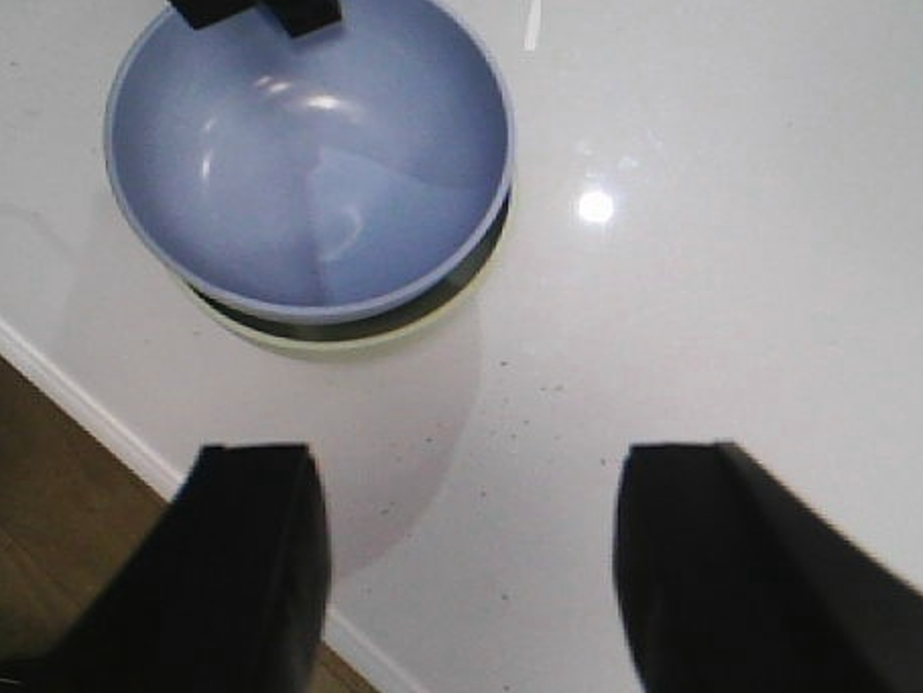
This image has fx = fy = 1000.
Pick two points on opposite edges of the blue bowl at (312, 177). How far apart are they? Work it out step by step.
True size: about 13.6 cm
Opposite edges: (120, 207), (505, 95)
Size in the image = sqrt((505 - 120)^2 + (207 - 95)^2) = 401 px
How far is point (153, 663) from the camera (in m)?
0.079
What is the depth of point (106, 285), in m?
0.410
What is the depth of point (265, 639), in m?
0.082
